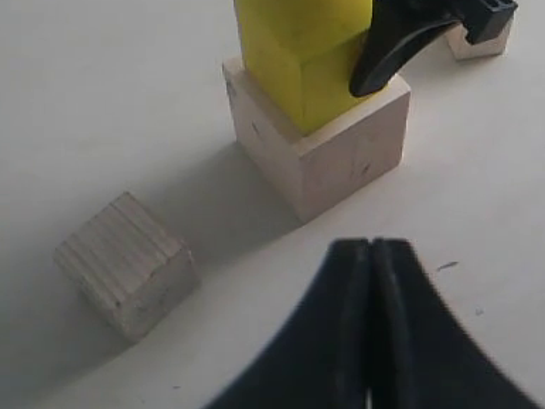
Operator: If someone behind the camera can't find the yellow cube located at <305, 17>, should I say check to the right or left of the small pale wood cube located at <135, 271>?
Robot: right
Operator: Suppose a robot labels objects in order along a horizontal pass, and the small pale wood cube located at <135, 271> gets an earlier label than the yellow cube located at <305, 17>. Did it start at the left or right?
Robot: left
